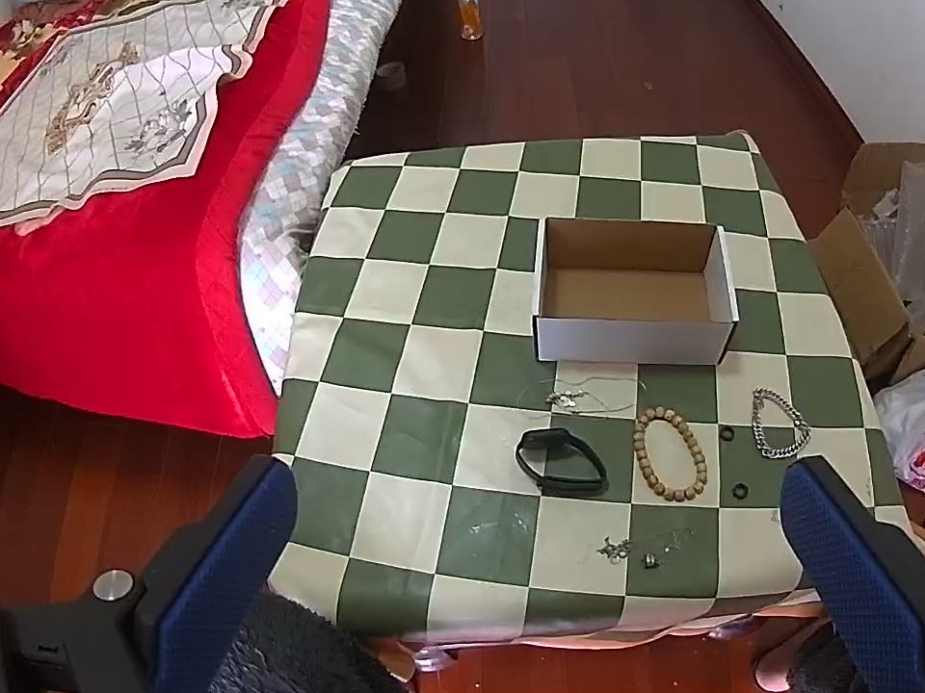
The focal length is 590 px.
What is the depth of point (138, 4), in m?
1.209
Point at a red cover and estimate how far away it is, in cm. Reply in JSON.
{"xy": [110, 309], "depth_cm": 59.2}
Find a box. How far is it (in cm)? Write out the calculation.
Position in the image: (624, 292)
Opposite edges: (633, 363), (637, 221)
Size in pixels = √((637 - 633)² + (363 - 221)²) = 142 px
Actual size ≈ 13.7 cm
Distance from the camera = focal length · actual size / size in pixels = 590 · 13.7 / 142 = 56.9 cm
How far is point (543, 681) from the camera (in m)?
0.691
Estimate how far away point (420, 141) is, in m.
1.436
